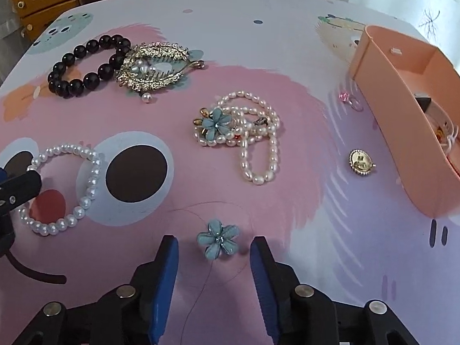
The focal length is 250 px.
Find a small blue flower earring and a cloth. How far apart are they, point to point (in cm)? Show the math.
Small blue flower earring: pixel (217, 238), depth ≈ 13.3 cm
Cloth: pixel (194, 311), depth ≈ 11.6 cm
Difference across the image ≈ 3.8 cm
Depth difference = 13.3 − 11.6 = 1.7 cm
Straight-line distance = √(difference across the image² + depth difference²) = √(3.8² + 1.7²) = 4.2 cm
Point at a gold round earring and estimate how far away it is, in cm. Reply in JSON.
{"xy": [361, 162], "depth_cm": 15.3}
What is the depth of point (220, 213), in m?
0.141
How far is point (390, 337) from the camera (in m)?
0.050
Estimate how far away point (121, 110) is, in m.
0.183
